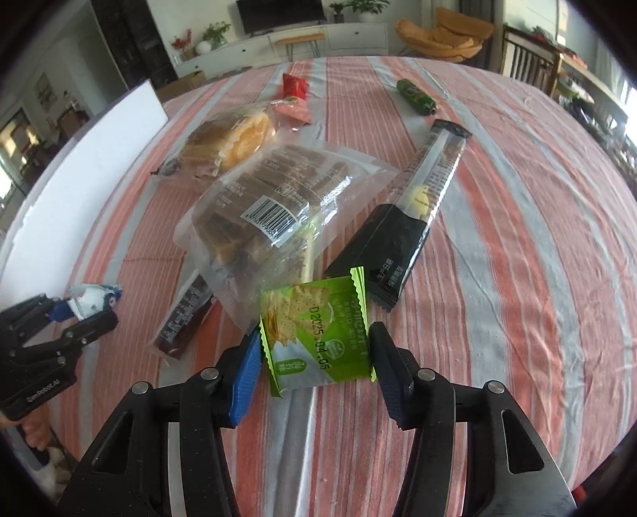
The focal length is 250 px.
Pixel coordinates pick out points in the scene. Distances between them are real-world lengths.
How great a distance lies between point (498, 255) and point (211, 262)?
180 mm

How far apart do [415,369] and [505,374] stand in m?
0.079

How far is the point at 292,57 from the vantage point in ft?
5.753

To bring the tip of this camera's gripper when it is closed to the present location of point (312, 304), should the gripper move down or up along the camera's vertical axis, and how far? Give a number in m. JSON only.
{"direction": "up", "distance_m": 0.018}

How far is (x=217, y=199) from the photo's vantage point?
138 mm

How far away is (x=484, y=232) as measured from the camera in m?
0.143

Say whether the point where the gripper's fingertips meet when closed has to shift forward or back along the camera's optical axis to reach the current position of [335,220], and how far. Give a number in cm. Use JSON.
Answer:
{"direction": "forward", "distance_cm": 3.5}

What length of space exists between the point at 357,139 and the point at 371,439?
0.233m

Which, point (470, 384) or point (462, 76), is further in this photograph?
point (462, 76)

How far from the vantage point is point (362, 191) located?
0.174 meters

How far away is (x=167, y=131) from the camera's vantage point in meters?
0.312

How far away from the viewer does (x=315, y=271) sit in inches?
5.81

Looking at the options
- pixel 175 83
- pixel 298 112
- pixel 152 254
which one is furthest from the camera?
pixel 175 83

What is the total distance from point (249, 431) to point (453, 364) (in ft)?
0.380

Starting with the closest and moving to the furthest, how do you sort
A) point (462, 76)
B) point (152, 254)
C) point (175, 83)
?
1. point (152, 254)
2. point (462, 76)
3. point (175, 83)

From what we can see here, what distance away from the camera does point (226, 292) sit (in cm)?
11.8

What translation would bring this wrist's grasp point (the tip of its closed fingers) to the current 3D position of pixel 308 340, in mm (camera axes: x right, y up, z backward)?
(-4, 2, 25)

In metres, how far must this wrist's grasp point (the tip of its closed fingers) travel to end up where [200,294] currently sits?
0.069

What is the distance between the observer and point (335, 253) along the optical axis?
0.152m

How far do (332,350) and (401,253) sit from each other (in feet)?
0.207

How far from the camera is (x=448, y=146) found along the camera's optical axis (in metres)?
0.177

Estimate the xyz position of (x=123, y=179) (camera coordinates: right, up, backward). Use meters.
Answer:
(-0.284, 0.124, -0.265)

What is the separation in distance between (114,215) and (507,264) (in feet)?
1.294

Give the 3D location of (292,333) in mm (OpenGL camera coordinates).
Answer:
(-10, -31, -106)

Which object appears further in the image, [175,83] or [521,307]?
[175,83]

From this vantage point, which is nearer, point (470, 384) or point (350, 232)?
point (470, 384)

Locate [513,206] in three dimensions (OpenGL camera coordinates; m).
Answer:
(0.163, 0.046, -0.149)
